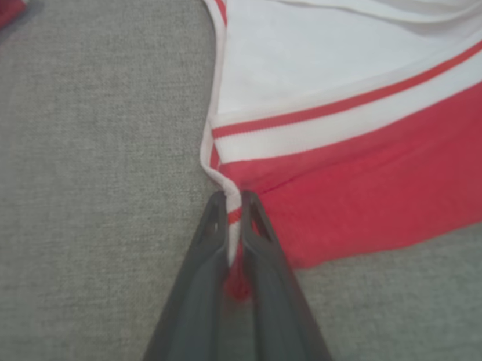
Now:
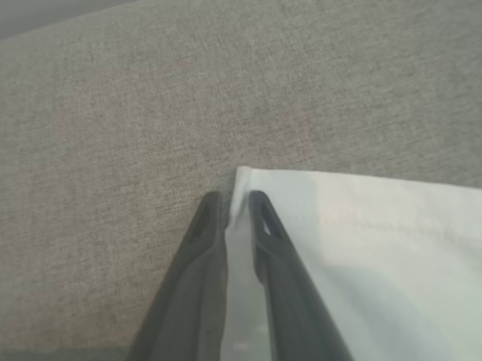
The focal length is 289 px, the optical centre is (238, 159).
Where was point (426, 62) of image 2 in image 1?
out of view
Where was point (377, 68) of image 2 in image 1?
out of view
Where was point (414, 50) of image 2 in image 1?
out of view
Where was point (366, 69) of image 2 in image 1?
out of view
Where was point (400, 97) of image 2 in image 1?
out of view
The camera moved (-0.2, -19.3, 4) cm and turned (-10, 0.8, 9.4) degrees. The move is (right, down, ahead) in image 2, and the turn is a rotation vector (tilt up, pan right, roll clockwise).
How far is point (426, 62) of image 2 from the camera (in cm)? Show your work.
Match in image 1: out of view, so can't triangulate
Depth ≈ 12.0 cm
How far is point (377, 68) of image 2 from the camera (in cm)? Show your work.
Match in image 1: out of view, so can't triangulate
Depth ≈ 12.0 cm
